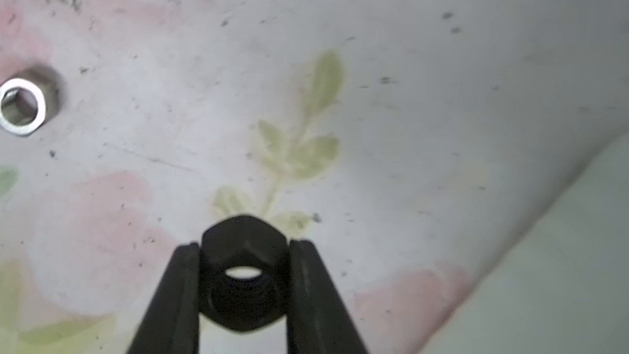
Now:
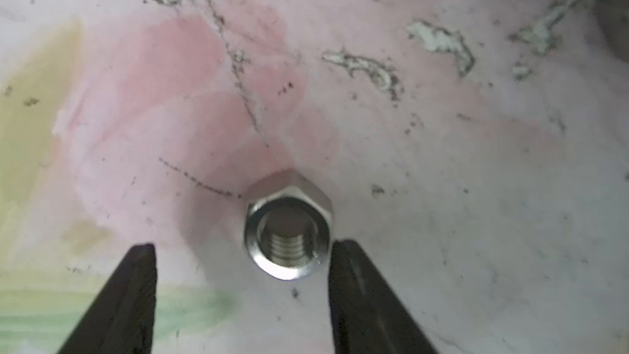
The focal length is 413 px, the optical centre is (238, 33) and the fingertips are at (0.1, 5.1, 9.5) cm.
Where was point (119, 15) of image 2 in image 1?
out of view
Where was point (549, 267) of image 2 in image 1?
[198, 93]
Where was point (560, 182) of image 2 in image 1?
[186, 37]
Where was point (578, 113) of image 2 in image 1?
out of view
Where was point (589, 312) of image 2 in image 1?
[231, 116]
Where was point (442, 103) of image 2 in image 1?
[105, 5]
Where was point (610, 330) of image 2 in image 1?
[247, 124]
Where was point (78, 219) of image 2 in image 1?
out of view
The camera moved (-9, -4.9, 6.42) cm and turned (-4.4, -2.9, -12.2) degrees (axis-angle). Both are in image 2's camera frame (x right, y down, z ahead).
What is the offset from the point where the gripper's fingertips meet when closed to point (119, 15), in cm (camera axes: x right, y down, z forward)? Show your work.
Match in image 1: out of view, so can't triangulate
Depth by eye ≈ 10.5 cm
Right of the camera = (x - centre x) · depth / focal length = (119 - 238) · 10.5 / 413 = -3.0 cm
Down from the camera = (y - centre y) · depth / focal length = (15 - 33) · 10.5 / 413 = -0.5 cm
From the fingertips = (right, down, depth) - fingertips = (-3.0, -0.5, 10.5) - (0.1, 5.1, 9.5) = (-3.1, -5.6, 1.0) cm
Between the fingers? no
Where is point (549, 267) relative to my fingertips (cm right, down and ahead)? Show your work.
Match in image 1: (198, 93)
Lens distortion: small
Corrected for the turn = (198, 93) rotated by (4.4, 2.9, 12.2) degrees = (211, 53)
Disparity in x = 211 - 549 = -338 px
Pixels from centre = 211 - 238 = -27 px
Depth = (focal length · move right - pixels from centre · move ahead) / disparity = (413 · (-9) - (-27) · 6.42) / (-338) = (-3717 - (-173.34)) / (-338) = -3543.66 / (-338) = 10.5 cm
Right of the camera ≈ 7.9 cm
Down from the camera ≈ 5.6 cm
From the fingertips = (right, down, depth) - fingertips = (7.9, 5.6, 10.5) - (0.1, 5.1, 9.5) = (7.8, 0.5, 1.0) cm
Between the fingers? no
